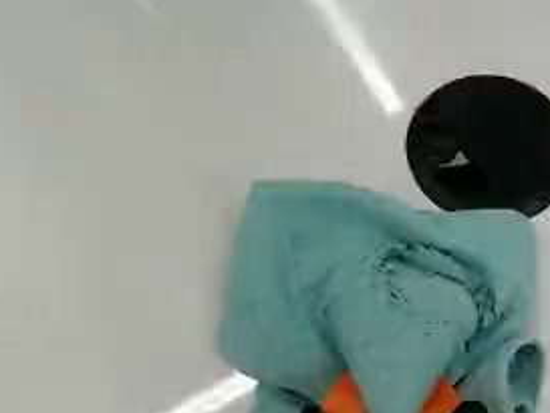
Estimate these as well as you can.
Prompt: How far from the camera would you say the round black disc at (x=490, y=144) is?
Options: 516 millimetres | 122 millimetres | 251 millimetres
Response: 251 millimetres

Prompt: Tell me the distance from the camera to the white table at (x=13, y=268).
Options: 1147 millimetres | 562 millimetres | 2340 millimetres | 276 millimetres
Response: 276 millimetres

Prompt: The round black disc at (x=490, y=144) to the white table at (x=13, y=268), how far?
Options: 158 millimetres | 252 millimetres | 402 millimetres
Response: 252 millimetres

